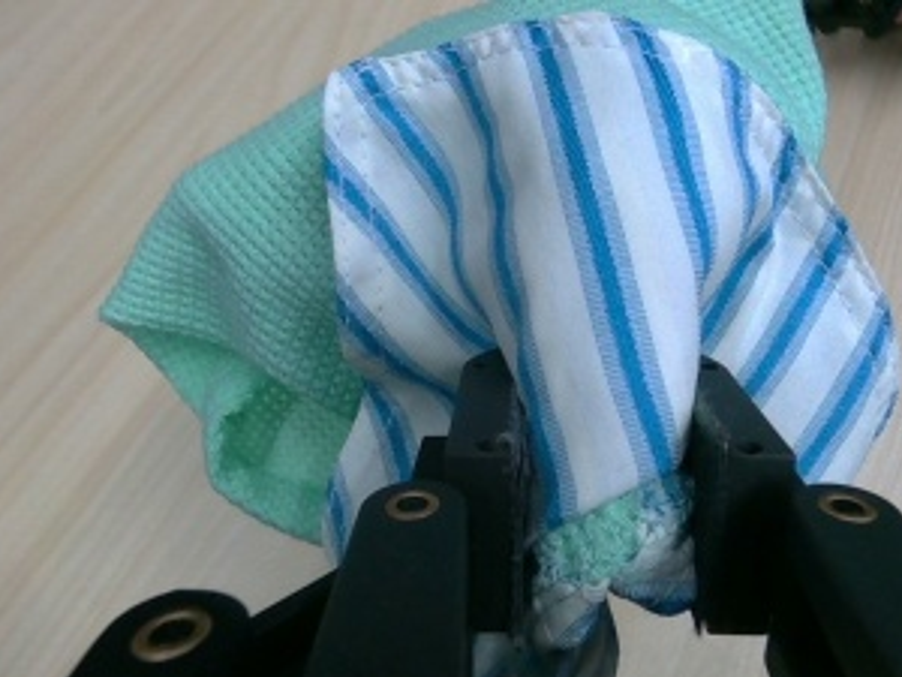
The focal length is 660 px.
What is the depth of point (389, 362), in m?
0.107
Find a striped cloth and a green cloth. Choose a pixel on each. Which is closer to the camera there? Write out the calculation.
Striped cloth: at (590, 224), depth ~ 8.5 cm
Green cloth: at (260, 287), depth ~ 11.2 cm
Depths: 8.5 < 11.2
Answer: striped cloth
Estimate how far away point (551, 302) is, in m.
0.086
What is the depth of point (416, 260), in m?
0.100
